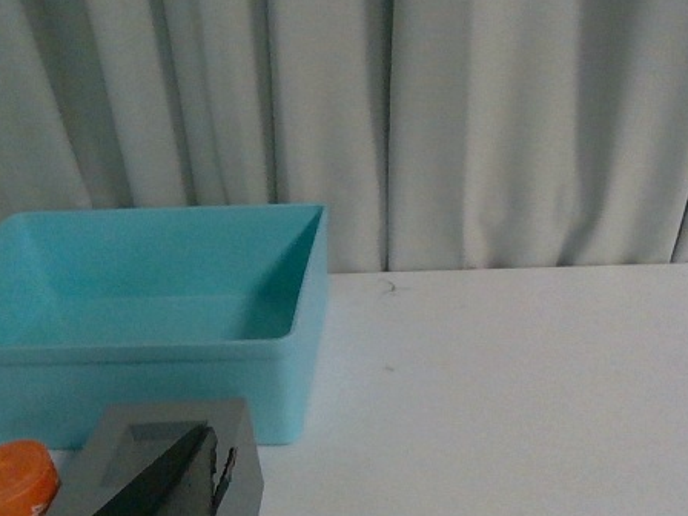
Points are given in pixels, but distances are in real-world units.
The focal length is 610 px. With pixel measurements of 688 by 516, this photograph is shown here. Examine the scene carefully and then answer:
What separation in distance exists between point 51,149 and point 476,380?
1.548ft

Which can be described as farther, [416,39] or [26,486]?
[416,39]

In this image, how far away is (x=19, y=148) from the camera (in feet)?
2.08

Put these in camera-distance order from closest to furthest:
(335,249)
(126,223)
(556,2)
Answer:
(556,2), (126,223), (335,249)

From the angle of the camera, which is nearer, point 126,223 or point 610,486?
point 610,486

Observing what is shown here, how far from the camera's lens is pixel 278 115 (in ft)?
1.97

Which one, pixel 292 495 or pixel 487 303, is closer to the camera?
pixel 292 495

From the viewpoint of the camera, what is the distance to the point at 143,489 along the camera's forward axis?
0.08 m

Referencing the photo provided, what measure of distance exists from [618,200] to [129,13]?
1.657 ft

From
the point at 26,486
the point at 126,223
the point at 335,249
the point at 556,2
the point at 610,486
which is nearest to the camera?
the point at 26,486

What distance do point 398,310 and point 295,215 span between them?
14.1 centimetres

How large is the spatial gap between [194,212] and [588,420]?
1.359 ft

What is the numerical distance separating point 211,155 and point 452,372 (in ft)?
1.04

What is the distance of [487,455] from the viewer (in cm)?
43.9

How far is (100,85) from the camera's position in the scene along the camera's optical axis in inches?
24.10

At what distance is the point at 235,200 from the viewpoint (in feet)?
2.12

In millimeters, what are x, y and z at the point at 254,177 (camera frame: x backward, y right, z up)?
(-635, -90, 81)

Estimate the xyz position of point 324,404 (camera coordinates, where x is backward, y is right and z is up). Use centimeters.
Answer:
(-50.2, -1.5, -12.1)

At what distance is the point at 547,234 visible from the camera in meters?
0.67

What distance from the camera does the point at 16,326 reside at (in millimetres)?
616

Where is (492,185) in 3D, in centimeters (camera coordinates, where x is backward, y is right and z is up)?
(-63.7, 15.6, 7.6)

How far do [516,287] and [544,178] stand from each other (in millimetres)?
119

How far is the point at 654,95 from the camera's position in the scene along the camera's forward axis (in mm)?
561
